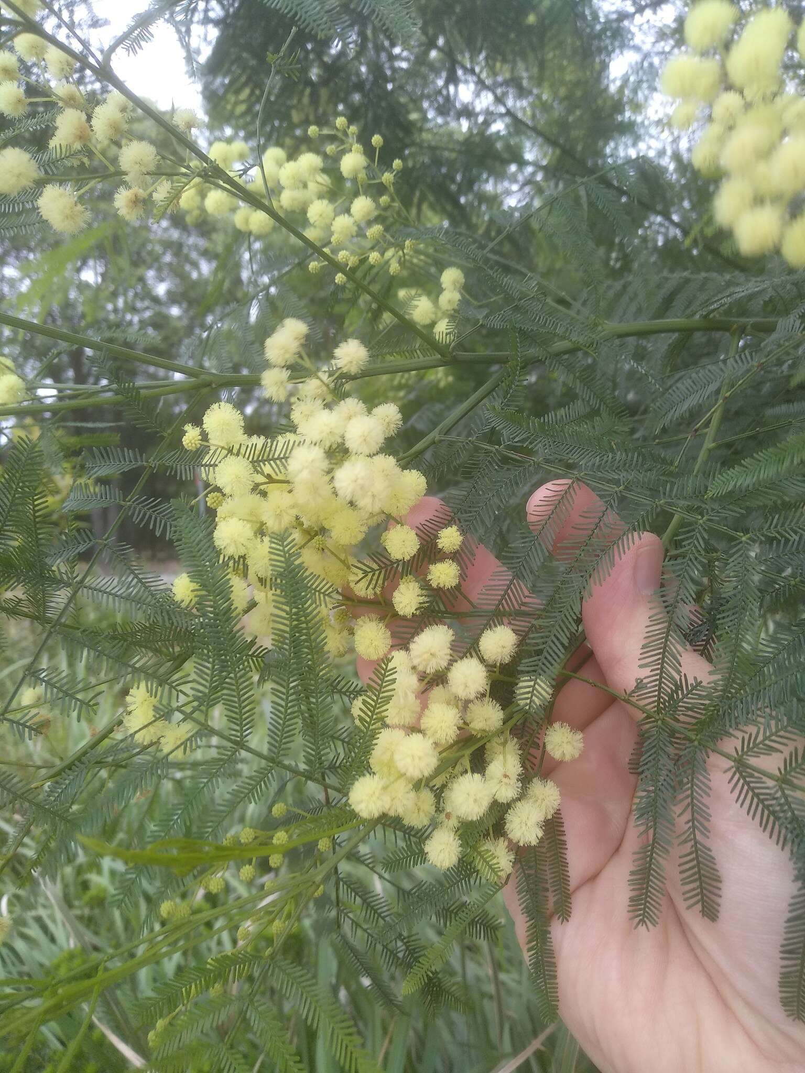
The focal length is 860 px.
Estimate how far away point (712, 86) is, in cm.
20.1
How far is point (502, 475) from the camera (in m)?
0.23
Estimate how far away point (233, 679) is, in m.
0.19
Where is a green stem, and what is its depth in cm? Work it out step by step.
Location: (707, 441)
Edges: (666, 548), (740, 334)
Size in pixels = √((740 − 666)² + (548 − 334)²) = 226 px
Actual size ≈ 6.1 cm
Distance = focal length × actual size ÷ size in pixels = 860 × 6.1 ÷ 226 = 23.2 cm
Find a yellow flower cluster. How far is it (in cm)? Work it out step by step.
Location: (305, 485)
Edges: (305, 324), (330, 653)
Size in pixels = √((330 − 305)² + (653 − 324)²) = 330 px
Actual size ≈ 7.9 cm
Distance = focal length × actual size ÷ size in pixels = 860 × 7.9 ÷ 330 = 20.6 cm
